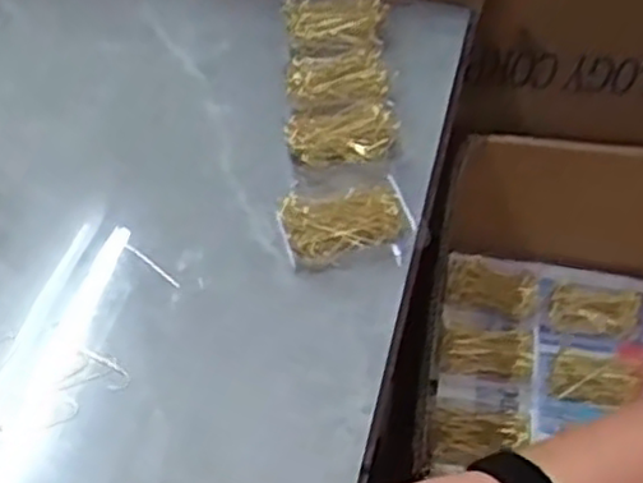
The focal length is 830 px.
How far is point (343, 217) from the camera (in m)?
0.50
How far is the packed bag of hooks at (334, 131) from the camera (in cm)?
55.1
